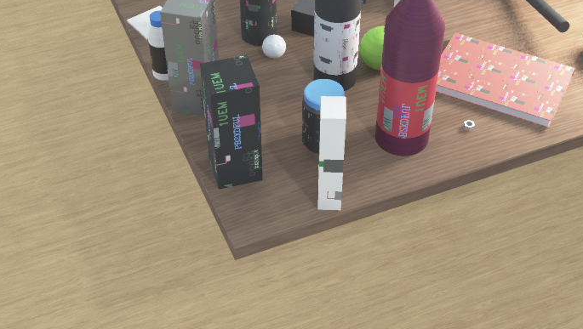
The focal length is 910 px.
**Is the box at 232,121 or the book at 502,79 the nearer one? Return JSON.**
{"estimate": "box"}

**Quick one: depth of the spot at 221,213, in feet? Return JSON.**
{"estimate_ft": 4.6}

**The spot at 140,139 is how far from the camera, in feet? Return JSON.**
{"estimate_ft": 9.3}

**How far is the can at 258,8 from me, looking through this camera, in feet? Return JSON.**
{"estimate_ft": 5.3}

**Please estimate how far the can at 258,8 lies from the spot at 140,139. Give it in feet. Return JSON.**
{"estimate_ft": 4.3}

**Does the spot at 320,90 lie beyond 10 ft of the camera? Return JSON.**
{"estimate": false}

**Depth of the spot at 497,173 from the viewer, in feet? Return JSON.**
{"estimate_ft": 4.9}

